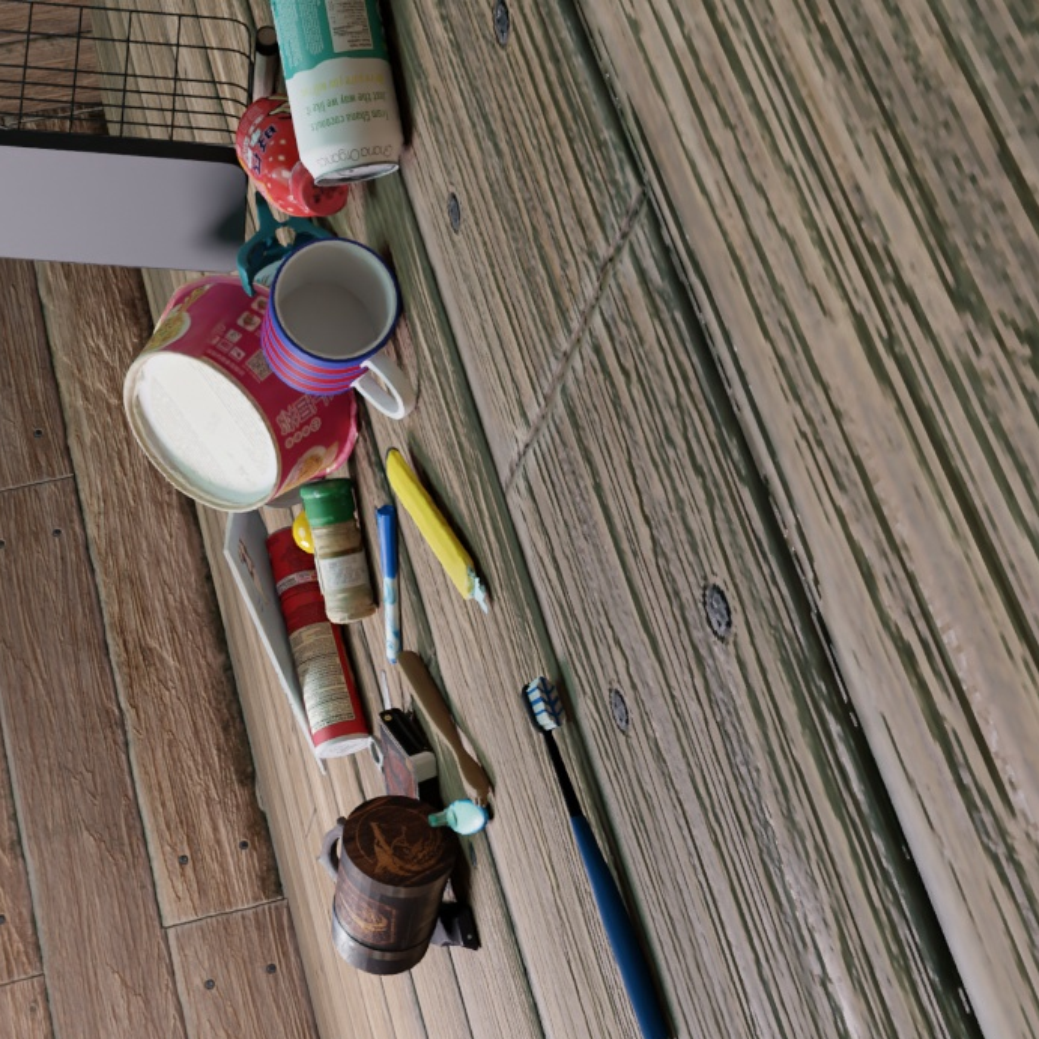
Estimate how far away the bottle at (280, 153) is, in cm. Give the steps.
Edges: (250, 103), (330, 216)
Real span across the line of sight ≈ 8.5 cm
Span in pixels = √((330 − 250)² + (216 − 103)²) = 138 px
Focal length ≈ 1380 px
Distance from the camera = focal length × real span / span in pixels = 1380 × 8.5 / 138 = 85.0 cm
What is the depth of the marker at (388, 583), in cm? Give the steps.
Edges: (385, 504), (396, 663)
Real span across the line of sight ≈ 11.3 cm
Span in pixels = √((396 − 385)² + (663 − 504)²) = 159 px
Distance from the camera = focal length × real span / span in pixels = 1380 × 11.3 / 159 = 98.1 cm
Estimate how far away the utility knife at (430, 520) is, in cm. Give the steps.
Edges: (385, 453), (487, 611)
Real span across the line of sight ≈ 10.9 cm
Span in pixels = √((487 − 385)² + (611 − 453)²) = 188 px
Distance from the camera = focal length × real span / span in pixels = 1380 × 10.9 / 188 = 80.0 cm
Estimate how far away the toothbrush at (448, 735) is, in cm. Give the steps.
Edges: (403, 650), (488, 805)
Real span across the line of sight ≈ 11.4 cm
Span in pixels = √((488 − 403)² + (805 − 650)²) = 177 px
Distance from the camera = focal length × real span / span in pixels = 1380 × 11.4 / 177 = 88.9 cm
